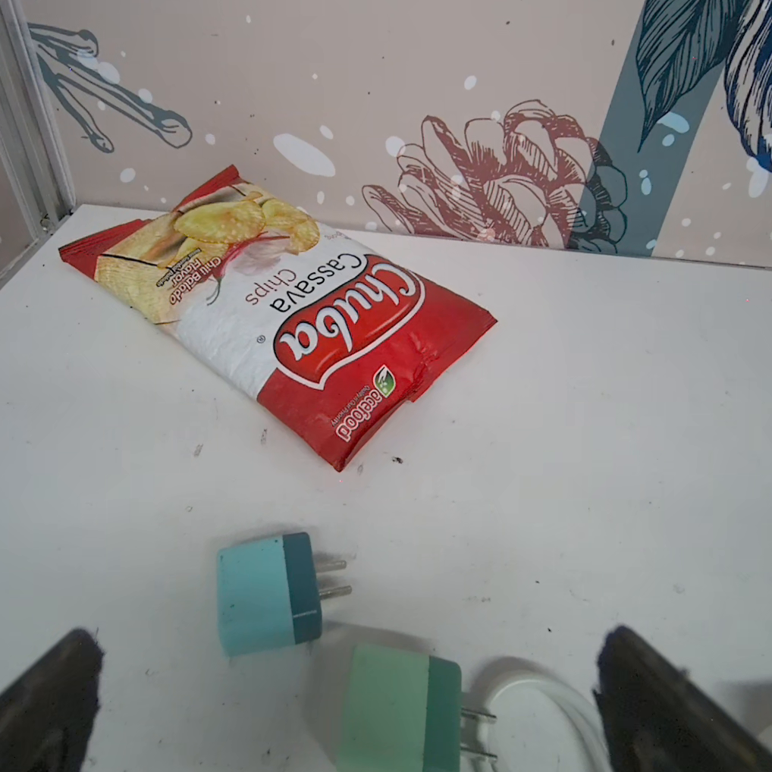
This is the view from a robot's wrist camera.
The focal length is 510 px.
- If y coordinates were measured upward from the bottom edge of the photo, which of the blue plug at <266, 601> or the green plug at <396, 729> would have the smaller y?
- The green plug.
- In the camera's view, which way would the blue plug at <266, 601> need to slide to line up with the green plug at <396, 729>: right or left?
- Right.
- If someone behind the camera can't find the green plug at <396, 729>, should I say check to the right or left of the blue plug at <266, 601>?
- Right.
